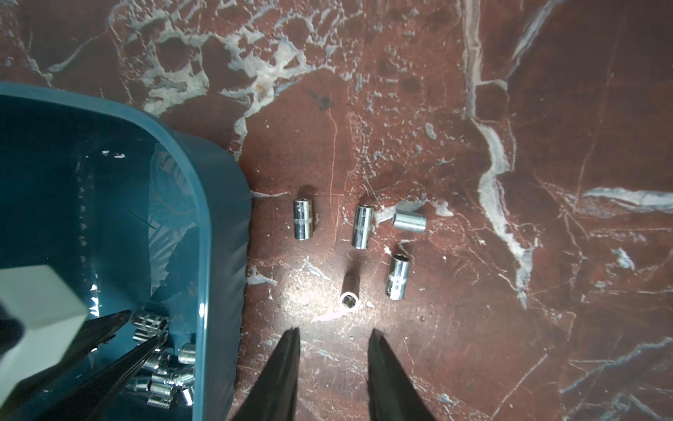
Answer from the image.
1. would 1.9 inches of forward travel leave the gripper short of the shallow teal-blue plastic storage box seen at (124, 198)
Yes
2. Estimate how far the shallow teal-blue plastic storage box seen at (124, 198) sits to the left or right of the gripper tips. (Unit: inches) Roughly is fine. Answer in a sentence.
Lining my fingers up with the shallow teal-blue plastic storage box seen at (124, 198) takes a sideways move of 6 inches to the left.
